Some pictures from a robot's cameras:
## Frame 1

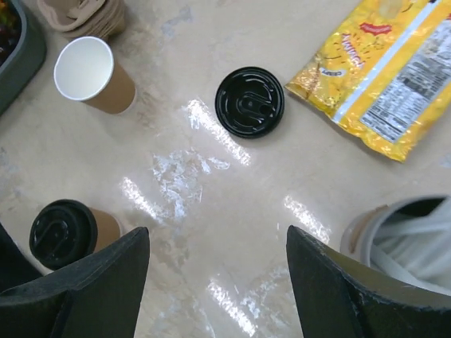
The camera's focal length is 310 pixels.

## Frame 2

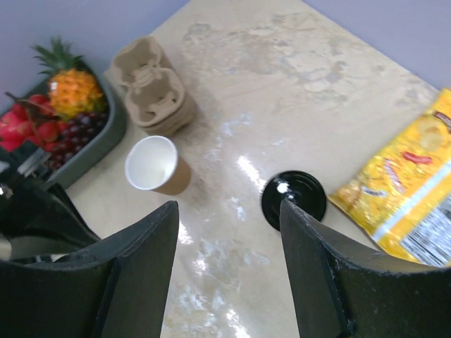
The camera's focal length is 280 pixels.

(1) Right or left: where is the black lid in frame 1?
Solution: left
